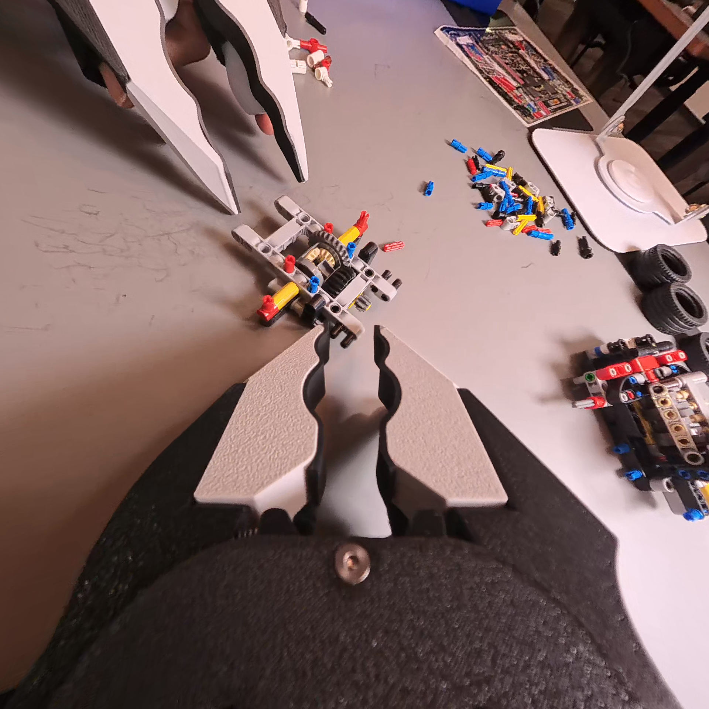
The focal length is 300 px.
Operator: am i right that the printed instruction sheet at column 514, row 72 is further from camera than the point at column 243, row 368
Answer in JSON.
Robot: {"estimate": true}
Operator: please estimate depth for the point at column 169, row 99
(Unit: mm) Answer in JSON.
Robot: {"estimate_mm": 137}
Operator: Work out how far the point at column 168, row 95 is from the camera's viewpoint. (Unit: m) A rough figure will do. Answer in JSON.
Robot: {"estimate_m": 0.14}
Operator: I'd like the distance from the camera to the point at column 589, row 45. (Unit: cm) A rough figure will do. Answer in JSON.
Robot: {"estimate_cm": 184}
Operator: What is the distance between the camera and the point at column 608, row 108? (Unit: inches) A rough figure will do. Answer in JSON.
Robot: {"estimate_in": 65}
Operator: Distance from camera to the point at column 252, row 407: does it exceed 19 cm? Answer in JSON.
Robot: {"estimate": false}
